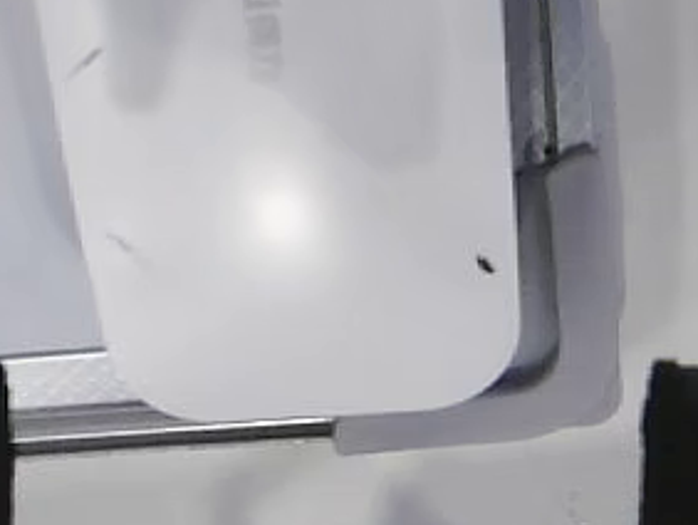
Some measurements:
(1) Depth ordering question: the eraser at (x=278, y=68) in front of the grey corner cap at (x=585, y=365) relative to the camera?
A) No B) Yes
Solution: B) Yes
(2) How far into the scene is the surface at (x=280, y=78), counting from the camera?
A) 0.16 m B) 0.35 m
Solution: A) 0.16 m
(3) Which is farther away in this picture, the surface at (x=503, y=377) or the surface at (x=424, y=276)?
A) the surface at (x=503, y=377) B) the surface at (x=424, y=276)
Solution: A) the surface at (x=503, y=377)
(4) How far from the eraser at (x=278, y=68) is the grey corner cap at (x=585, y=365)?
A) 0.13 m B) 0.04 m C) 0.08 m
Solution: C) 0.08 m
